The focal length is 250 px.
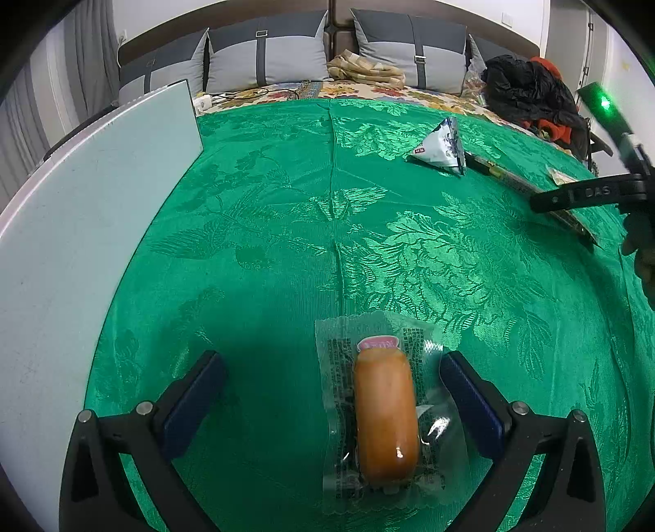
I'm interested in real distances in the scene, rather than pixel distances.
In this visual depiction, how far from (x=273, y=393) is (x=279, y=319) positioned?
0.123ft

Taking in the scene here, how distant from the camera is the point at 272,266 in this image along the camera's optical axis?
5.69 inches

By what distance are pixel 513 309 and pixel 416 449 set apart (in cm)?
10.5

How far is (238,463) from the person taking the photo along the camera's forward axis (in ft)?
0.271

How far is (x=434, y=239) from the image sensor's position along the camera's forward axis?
159mm

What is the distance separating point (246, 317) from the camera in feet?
0.410

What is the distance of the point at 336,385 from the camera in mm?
105

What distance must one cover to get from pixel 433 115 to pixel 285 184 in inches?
12.85

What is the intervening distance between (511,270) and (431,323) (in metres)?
0.083

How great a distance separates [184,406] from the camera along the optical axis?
0.225ft

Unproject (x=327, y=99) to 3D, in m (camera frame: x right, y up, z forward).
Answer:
(-0.005, 0.324, 0.365)

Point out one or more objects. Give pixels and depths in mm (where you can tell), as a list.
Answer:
- triangular packet (440, 145): 196 mm
- long pack (504, 176): 209 mm
- pale board (82, 246)
- clear wrapper (385, 413)

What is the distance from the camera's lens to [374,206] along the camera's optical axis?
17.8 cm

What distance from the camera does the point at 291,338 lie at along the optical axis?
0.119 metres

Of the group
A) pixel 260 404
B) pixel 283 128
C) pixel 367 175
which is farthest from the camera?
pixel 283 128

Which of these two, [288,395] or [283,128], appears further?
[283,128]

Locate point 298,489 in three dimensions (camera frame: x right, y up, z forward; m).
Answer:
(-0.013, -0.086, 0.077)

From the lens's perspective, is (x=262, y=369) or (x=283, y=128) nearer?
(x=262, y=369)
